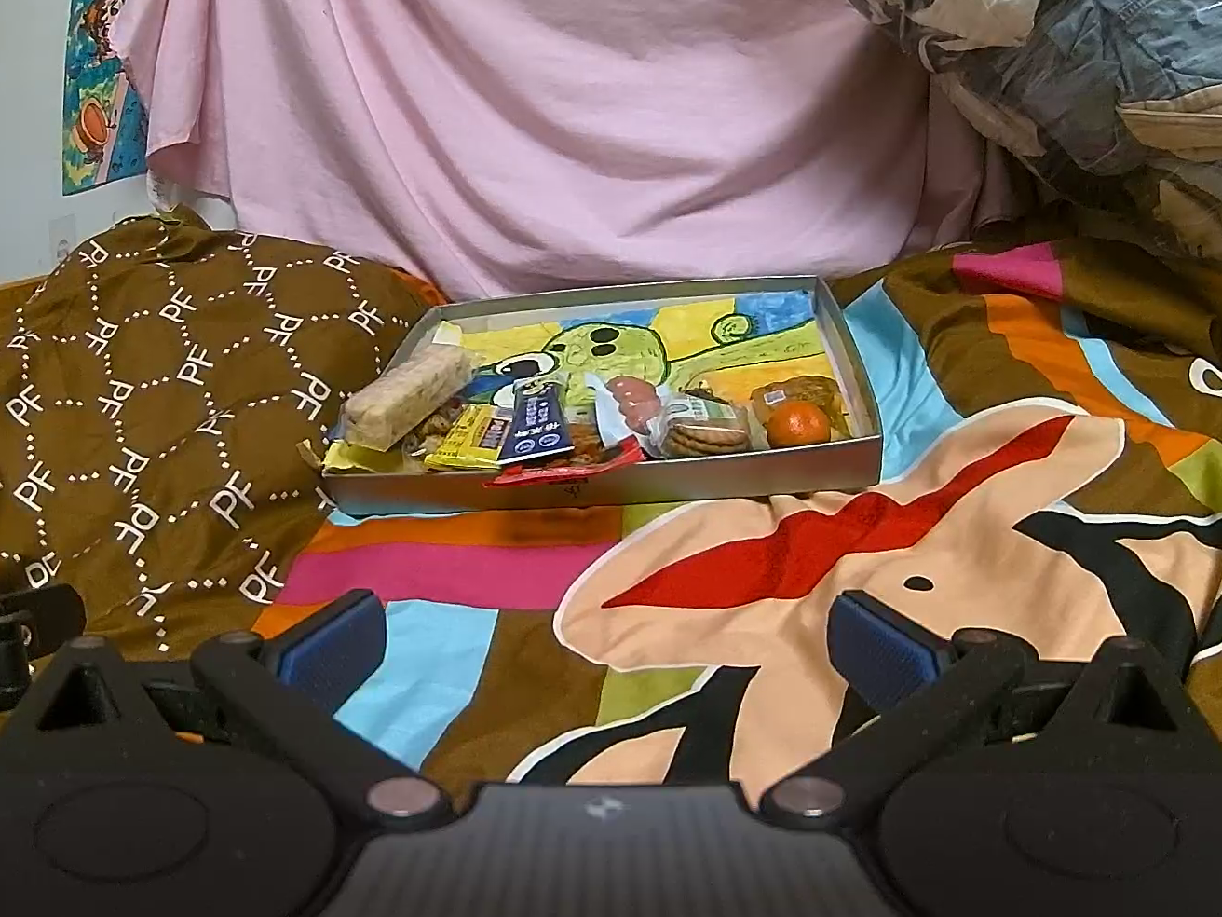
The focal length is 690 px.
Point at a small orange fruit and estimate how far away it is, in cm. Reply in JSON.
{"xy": [798, 424], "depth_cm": 37.3}
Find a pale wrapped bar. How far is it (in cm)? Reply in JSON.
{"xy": [407, 396], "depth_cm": 44.3}
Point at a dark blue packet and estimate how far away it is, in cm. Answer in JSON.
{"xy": [536, 424], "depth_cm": 42.2}
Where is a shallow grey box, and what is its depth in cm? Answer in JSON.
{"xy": [602, 485], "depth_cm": 39.6}
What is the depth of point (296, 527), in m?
0.402
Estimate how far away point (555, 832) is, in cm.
5.1
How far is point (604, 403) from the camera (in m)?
0.435
